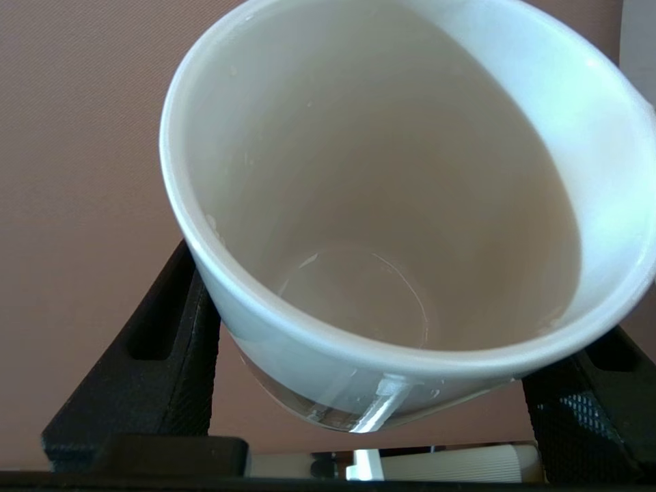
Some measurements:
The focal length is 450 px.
(1) I need the actual distance from the point at <18, 272> to the point at <514, 70>, not the on-screen one. Report lengths in inches.
Solution: 15.5 inches
(2) Depth reading at the point at <514, 70> (inches)?
Solution: 4.4 inches
(3) Could you tell me how far apart the point at <370, 67> and the point at <343, 194> really are (inches)?
Solution: 1.9 inches
(4) So is the point at <495, 139> further from the camera than 3 inches, would you say? (Y/N)
Solution: Y
(5) Tell me which of the point at <653, 55> and the point at <343, 194> is more distant from the lens.
Solution: the point at <653, 55>
(6) Depth to the point at <18, 272>, please. Report lengths in inches.
Solution: 14.2 inches
